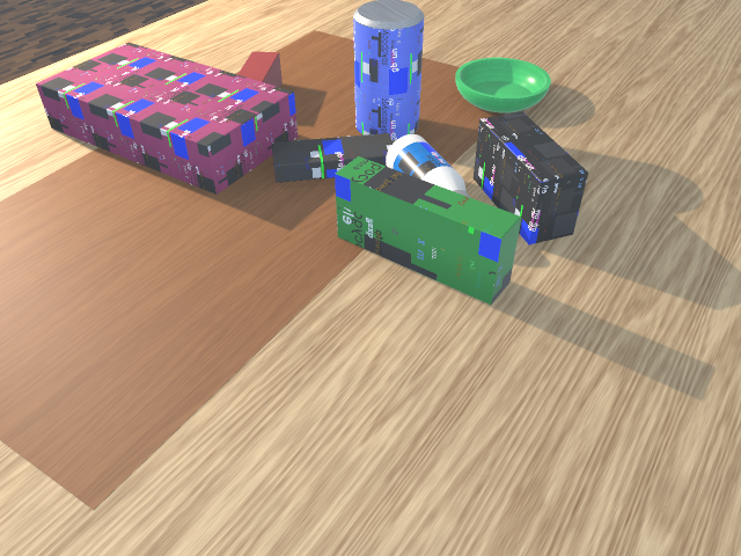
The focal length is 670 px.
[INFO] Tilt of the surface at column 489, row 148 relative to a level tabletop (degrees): 90°
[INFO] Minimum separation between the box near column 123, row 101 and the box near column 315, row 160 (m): 0.005 meters
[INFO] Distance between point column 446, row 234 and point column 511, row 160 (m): 0.110 meters
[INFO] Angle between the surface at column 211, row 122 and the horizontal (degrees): 0°
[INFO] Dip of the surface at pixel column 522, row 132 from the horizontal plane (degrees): 0°
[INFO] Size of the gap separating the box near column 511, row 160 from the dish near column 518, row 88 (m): 0.101 meters
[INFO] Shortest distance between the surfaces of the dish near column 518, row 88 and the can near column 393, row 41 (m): 0.061 meters
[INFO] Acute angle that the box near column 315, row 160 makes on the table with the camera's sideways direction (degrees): 9°
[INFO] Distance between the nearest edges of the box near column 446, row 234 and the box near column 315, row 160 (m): 0.069 meters
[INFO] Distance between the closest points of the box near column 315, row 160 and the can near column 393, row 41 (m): 0.010 meters
